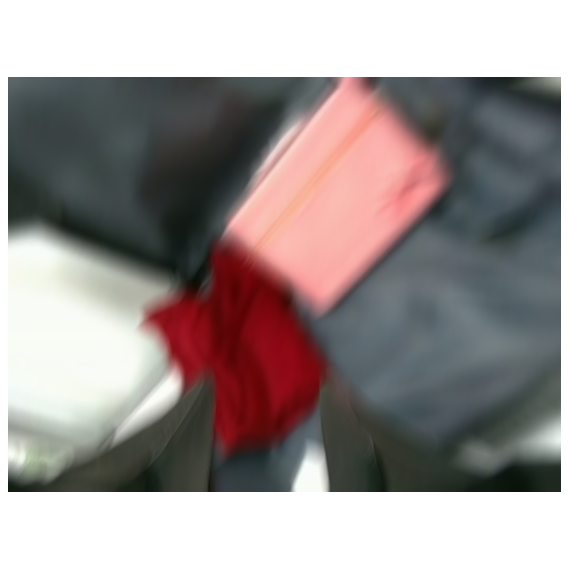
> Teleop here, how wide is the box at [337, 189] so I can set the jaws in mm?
194
